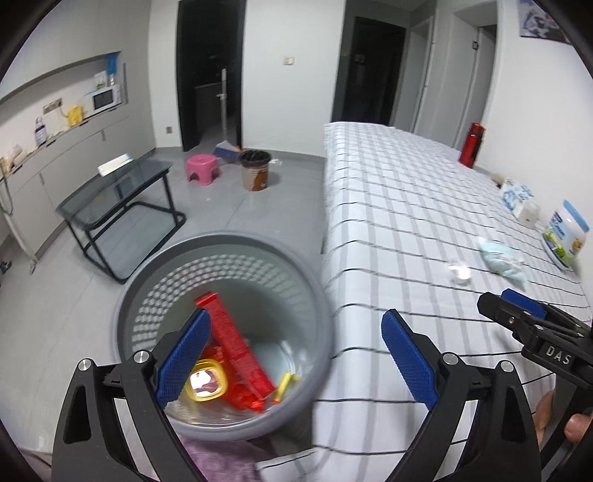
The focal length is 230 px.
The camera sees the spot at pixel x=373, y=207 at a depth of 0.35 m.
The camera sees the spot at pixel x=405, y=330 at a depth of 0.09 m.
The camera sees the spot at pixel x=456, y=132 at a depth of 1.58 m.
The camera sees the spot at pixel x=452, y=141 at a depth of 1.66 m.
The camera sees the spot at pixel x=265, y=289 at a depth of 0.36 m.
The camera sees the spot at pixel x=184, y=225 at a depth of 1.44 m.
